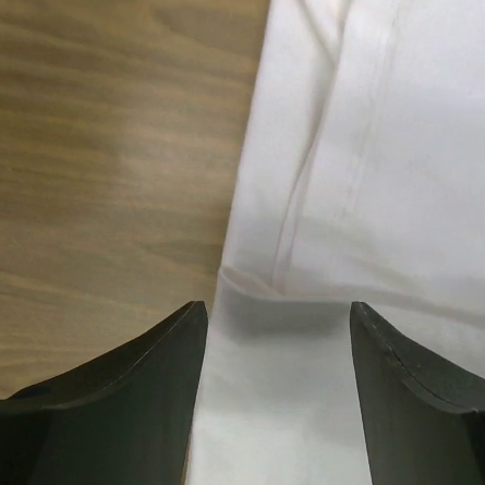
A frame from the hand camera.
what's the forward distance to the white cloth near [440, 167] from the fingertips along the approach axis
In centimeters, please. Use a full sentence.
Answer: In the gripper's forward direction, the gap from the tips to the white cloth measures 6.0 centimetres.
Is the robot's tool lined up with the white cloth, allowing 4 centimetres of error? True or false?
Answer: false
